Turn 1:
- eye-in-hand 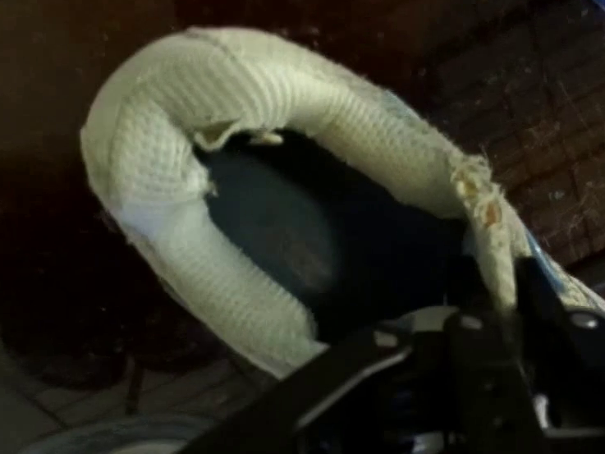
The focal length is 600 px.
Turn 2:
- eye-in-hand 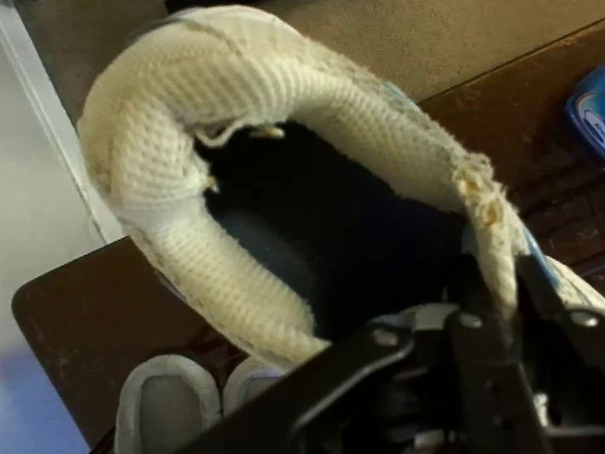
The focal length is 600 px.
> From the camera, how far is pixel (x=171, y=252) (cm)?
15.2 centimetres
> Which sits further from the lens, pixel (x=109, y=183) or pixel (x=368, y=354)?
pixel (x=109, y=183)
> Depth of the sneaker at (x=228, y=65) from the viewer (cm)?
13.0 centimetres
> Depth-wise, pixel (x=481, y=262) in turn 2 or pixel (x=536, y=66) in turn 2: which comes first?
pixel (x=481, y=262) in turn 2
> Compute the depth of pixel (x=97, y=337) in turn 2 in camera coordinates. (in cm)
71.2 centimetres
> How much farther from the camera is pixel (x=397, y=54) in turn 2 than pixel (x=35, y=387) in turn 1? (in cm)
91.5 centimetres
